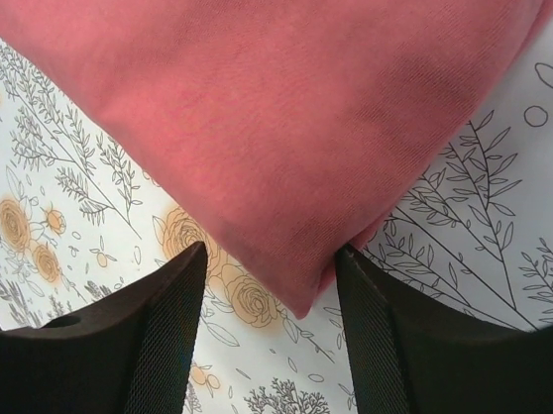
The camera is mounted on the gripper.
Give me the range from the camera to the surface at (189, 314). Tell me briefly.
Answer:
I'd estimate 4.8in.
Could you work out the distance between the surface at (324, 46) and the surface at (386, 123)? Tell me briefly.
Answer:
Best guess: 1.2in.
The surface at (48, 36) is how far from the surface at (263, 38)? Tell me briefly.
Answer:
Straight line: 4.3in.
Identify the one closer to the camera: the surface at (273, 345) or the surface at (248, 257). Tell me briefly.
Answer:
The nearer one is the surface at (248, 257).
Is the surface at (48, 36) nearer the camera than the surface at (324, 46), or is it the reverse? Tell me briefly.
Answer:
Looks like the surface at (324, 46).
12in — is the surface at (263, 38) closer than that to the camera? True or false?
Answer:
true
